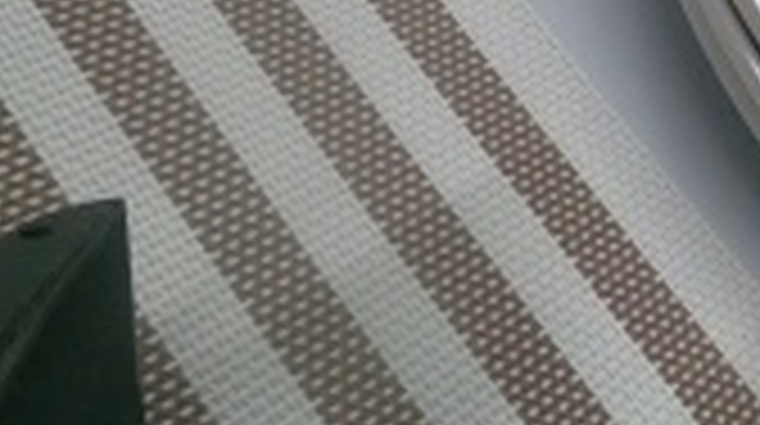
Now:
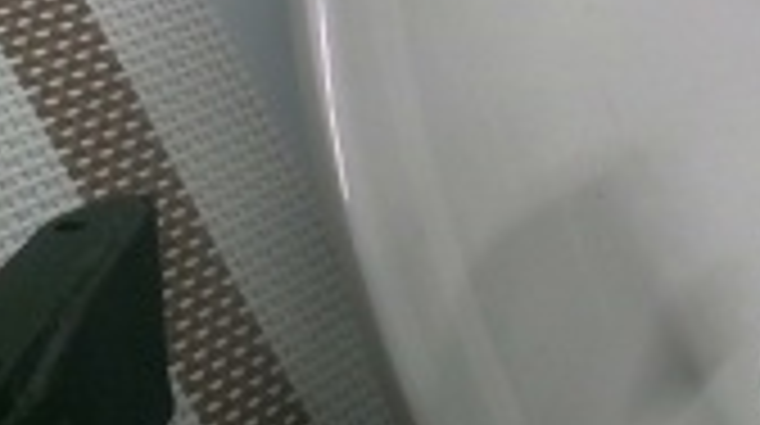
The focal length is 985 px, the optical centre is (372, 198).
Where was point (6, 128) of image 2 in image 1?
[365, 29]
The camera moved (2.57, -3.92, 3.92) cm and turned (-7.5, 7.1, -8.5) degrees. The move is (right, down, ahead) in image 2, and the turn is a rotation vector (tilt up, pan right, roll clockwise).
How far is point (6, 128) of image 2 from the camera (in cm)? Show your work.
Match in image 1: (365, 29)
Lens distortion: small
Without the rotation = (365, 29) rotated by (7.5, -7.1, 8.5) degrees = (276, -117)
Shift in x = 276 - 6 = 270 px
Pixels from centre = 276 - 372 = -96 px
Depth = (focal length * move right - pixels from centre * move ahead) / shift = (985 * 2.57 - (-96) * 3.92) / 270 = (2531.45 - (-376.32)) / 270 = 2907.77 / 270 = 10.8 cm
